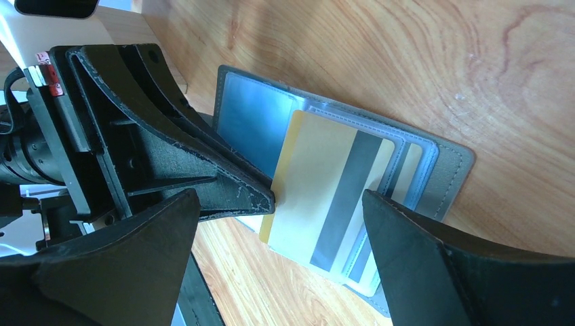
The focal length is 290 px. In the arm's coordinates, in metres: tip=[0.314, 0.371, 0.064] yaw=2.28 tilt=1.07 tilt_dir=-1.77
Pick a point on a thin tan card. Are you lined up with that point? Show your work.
Thin tan card: pixel (319, 197)
Spot straight below the gripper: (302, 190)
Offset right in the picture ~ 0.008 m
Offset up in the picture ~ -0.003 m
Picture right, in the arm's axes = (cos(yaw), sin(yaw)) = (cos(2.28), sin(2.28)) = (-0.651, 0.759)
Picture up, in the arm's axes = (-sin(yaw), cos(yaw)) = (-0.759, -0.651)
Move = offset right * picture right + offset up * picture up = 0.008 * (-0.651, 0.759) + (-0.003) * (-0.759, -0.651) = (-0.003, 0.008) m
Target = tip + move = (0.314, 0.371) + (-0.003, 0.008) = (0.311, 0.379) m
Length of the move = sqrt((-0.003)**2 + 0.008**2) = 0.009 m
Lined up (within 0.02 m)? 0.009 < 0.02, so yes
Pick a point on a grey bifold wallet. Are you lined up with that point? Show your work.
Grey bifold wallet: pixel (450, 166)
Spot straight below the gripper: (302, 190)
Offset right in the picture ~ 0.066 m
Offset up in the picture ~ 0.017 m
Picture right, in the arm's axes = (cos(yaw), sin(yaw)) = (cos(2.28), sin(2.28)) = (-0.651, 0.759)
Picture up, in the arm's axes = (-sin(yaw), cos(yaw)) = (-0.759, -0.651)
Move = offset right * picture right + offset up * picture up = 0.066 * (-0.651, 0.759) + 0.017 * (-0.759, -0.651) = (-0.056, 0.039) m
Target = tip + move = (0.314, 0.371) + (-0.056, 0.039) = (0.258, 0.410) m
Length of the move = sqrt((-0.056)**2 + 0.039**2) = 0.068 m
Lined up (within 0.02 m)? 0.068 >= 0.02, so no
